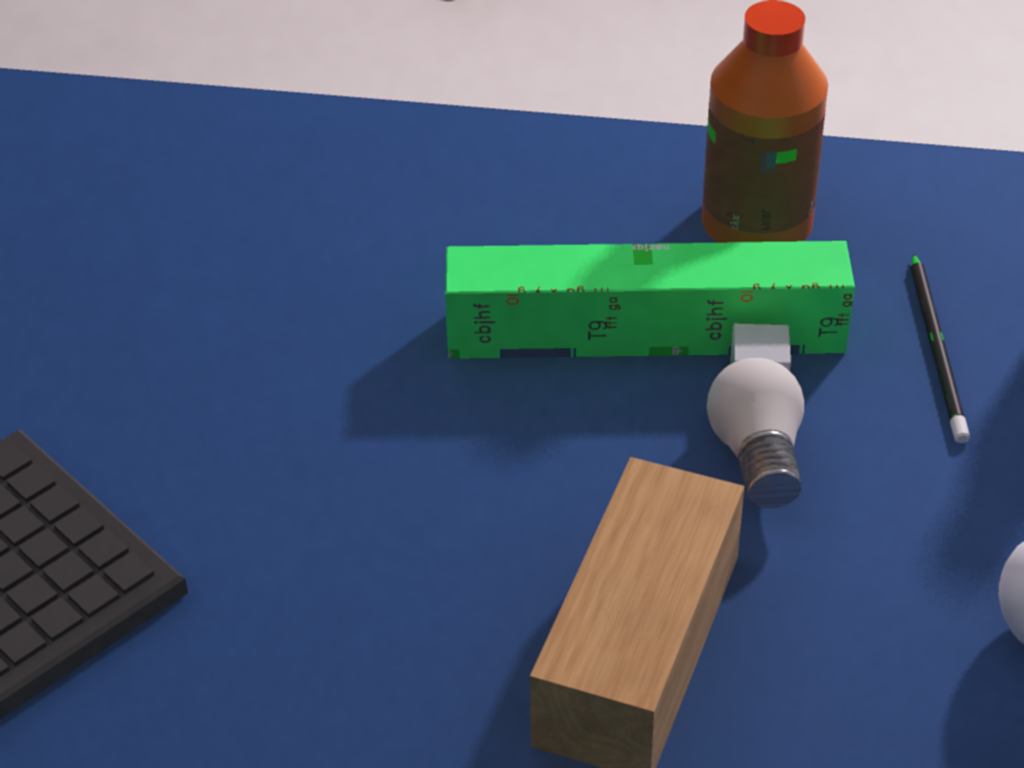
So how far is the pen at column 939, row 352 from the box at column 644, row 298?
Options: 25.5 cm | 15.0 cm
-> 15.0 cm
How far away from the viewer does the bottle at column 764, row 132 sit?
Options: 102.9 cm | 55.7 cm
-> 102.9 cm
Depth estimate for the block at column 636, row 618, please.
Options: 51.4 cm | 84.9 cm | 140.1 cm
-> 84.9 cm
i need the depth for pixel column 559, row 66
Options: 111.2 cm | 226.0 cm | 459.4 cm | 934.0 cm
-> 226.0 cm
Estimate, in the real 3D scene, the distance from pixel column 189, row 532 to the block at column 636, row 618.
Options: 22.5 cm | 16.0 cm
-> 22.5 cm
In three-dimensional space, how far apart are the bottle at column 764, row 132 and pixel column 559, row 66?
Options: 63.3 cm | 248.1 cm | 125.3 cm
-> 125.3 cm
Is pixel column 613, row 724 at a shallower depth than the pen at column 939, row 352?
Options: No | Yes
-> Yes
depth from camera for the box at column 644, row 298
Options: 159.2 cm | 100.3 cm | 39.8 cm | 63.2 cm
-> 100.3 cm
